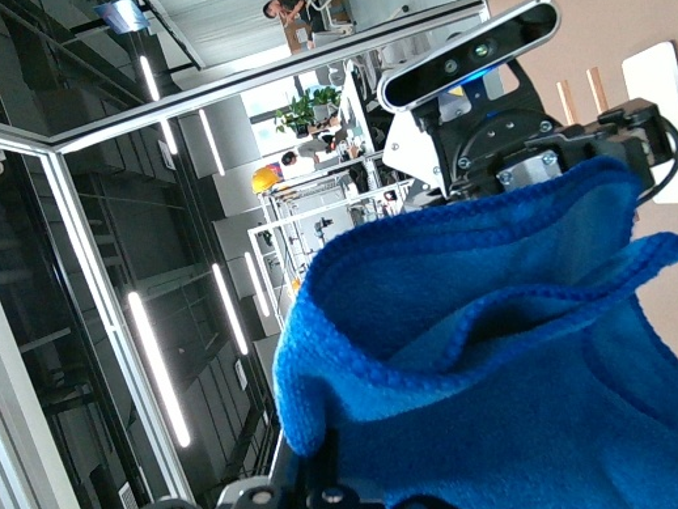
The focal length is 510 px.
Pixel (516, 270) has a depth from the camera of 180 mm.
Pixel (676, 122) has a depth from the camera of 748 mm.
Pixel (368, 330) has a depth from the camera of 172 mm.
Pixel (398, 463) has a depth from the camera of 151 mm.
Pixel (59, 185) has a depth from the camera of 1270 mm.
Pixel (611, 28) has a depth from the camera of 835 mm.
